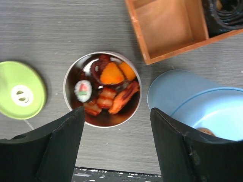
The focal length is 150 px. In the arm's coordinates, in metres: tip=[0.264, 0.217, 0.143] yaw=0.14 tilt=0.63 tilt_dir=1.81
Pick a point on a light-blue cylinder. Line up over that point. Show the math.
Light-blue cylinder: pixel (170, 89)
Spot straight below the gripper: (122, 88)
Error right in the picture: about 0.065 m
Error up in the picture: about 0.011 m
Picture right, in the arm's axes = (cos(yaw), sin(yaw)) = (cos(0.14), sin(0.14)) = (0.990, 0.140)
Picture up, in the arm's axes = (-sin(yaw), cos(yaw)) = (-0.140, 0.990)
Move = error right * picture right + error up * picture up = 0.065 * (0.990, 0.140) + 0.011 * (-0.140, 0.990) = (0.063, 0.020) m
Target = tip + move = (0.264, 0.217) + (0.063, 0.020) = (0.327, 0.237) m
Length of the move = sqrt(0.063^2 + 0.020^2) = 0.066 m
Lined up before moving (within 0.02 m)? 0.066 >= 0.02, so no
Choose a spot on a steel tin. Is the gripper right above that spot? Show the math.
Steel tin: pixel (67, 81)
Spot straight below the gripper: (122, 88)
Error right in the picture: about -0.080 m
Error up in the picture: about 0.016 m
Picture right, in the arm's axes = (cos(yaw), sin(yaw)) = (cos(0.14), sin(0.14)) = (0.990, 0.140)
Picture up, in the arm's axes = (-sin(yaw), cos(yaw)) = (-0.140, 0.990)
Move = error right * picture right + error up * picture up = -0.080 * (0.990, 0.140) + 0.016 * (-0.140, 0.990) = (-0.081, 0.005) m
Target = tip + move = (0.264, 0.217) + (-0.081, 0.005) = (0.183, 0.222) m
Length of the move = sqrt((-0.081)^2 + 0.005^2) = 0.081 m
Lined up (within 0.02 m)? 0.081 >= 0.02, so no
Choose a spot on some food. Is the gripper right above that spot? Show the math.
Food: pixel (112, 74)
Spot straight below the gripper: (122, 88)
Error right in the picture: about -0.015 m
Error up in the picture: about 0.026 m
Picture right, in the arm's axes = (cos(yaw), sin(yaw)) = (cos(0.14), sin(0.14)) = (0.990, 0.140)
Picture up, in the arm's axes = (-sin(yaw), cos(yaw)) = (-0.140, 0.990)
Move = error right * picture right + error up * picture up = -0.015 * (0.990, 0.140) + 0.026 * (-0.140, 0.990) = (-0.018, 0.024) m
Target = tip + move = (0.264, 0.217) + (-0.018, 0.024) = (0.246, 0.241) m
Length of the move = sqrt((-0.018)^2 + 0.024^2) = 0.030 m
Lined up (within 0.02 m)? 0.030 >= 0.02, so no
